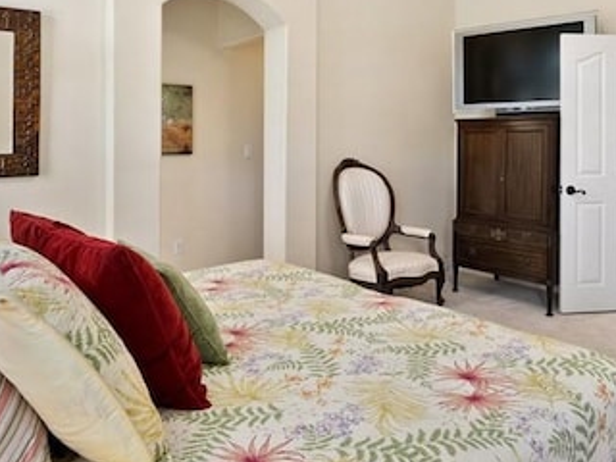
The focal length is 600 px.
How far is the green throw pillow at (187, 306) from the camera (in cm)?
155.1
